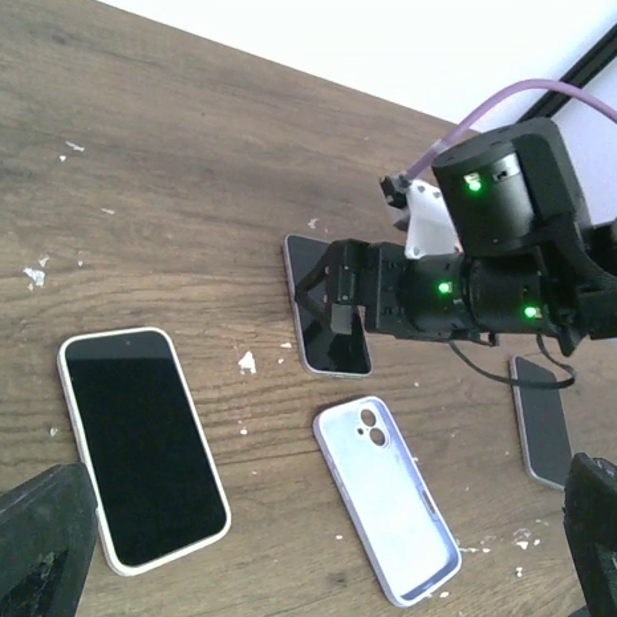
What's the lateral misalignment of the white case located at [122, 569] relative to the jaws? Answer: left 11.2cm
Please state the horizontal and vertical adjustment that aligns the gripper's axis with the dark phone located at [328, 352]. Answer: right 0.1cm, then down 16.0cm
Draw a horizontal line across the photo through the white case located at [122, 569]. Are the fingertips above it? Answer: yes
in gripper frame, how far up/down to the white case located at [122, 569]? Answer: down 17.9cm
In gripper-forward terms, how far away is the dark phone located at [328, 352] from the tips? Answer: 32.6cm
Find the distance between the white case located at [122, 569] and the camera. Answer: 28.2cm
